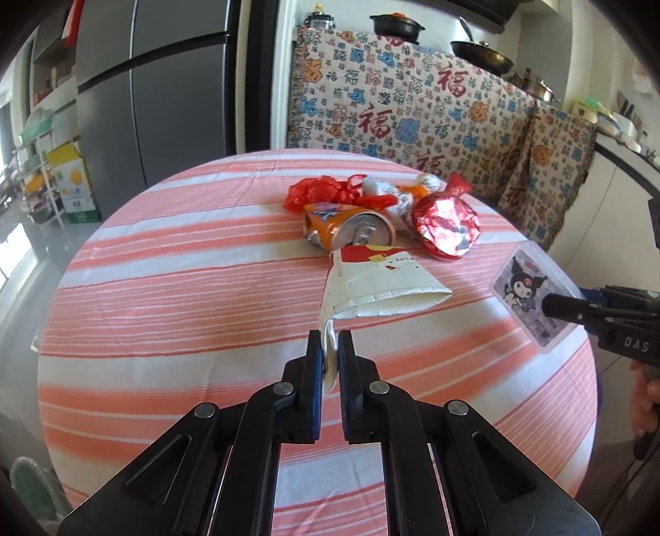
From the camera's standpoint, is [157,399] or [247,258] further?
[247,258]

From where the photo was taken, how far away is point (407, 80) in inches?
26.86

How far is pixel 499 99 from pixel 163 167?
1418mm

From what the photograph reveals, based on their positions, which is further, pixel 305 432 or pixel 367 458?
pixel 367 458

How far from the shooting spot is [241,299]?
22.2cm

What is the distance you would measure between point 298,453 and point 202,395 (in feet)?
0.251

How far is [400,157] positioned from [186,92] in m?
0.861

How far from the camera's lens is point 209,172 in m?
0.408

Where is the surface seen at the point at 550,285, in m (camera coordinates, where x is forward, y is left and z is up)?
(0.140, -0.164, -0.008)

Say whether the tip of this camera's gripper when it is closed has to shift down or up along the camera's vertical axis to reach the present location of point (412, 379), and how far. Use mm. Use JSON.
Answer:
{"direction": "down", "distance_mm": 47}

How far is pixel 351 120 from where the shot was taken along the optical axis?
2.673 feet

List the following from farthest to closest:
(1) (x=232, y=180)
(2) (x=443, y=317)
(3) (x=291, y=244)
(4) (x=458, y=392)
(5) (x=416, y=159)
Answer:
(5) (x=416, y=159), (1) (x=232, y=180), (3) (x=291, y=244), (2) (x=443, y=317), (4) (x=458, y=392)

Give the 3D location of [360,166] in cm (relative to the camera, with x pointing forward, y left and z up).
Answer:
(47.8, -6.2, 21.4)

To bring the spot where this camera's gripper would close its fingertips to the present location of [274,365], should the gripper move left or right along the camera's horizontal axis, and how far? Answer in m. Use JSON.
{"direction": "left", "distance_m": 0.040}

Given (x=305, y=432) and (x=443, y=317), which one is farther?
(x=443, y=317)

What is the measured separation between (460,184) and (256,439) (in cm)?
44.8

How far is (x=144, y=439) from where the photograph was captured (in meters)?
0.116

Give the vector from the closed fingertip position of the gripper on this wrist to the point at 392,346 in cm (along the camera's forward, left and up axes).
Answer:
(7.4, -5.3, -2.4)

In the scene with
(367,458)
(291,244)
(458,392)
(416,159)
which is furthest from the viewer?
(416,159)

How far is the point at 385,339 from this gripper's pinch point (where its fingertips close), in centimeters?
9.3

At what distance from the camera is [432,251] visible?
0.263 metres

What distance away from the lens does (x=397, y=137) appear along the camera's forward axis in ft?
2.798

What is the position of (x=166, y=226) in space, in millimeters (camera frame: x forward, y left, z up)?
(285, 211, 63)

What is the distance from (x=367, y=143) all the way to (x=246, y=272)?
32.76 inches

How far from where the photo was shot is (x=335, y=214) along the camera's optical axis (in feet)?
0.700

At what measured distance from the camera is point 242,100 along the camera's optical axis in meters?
0.704

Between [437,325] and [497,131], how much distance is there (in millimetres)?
1029
